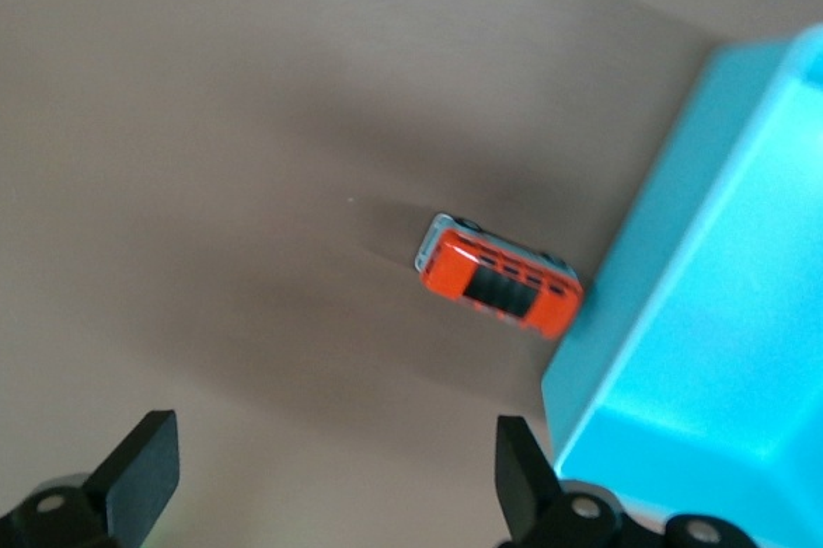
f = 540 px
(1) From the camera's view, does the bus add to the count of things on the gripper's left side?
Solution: no
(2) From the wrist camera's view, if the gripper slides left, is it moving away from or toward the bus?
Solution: away from
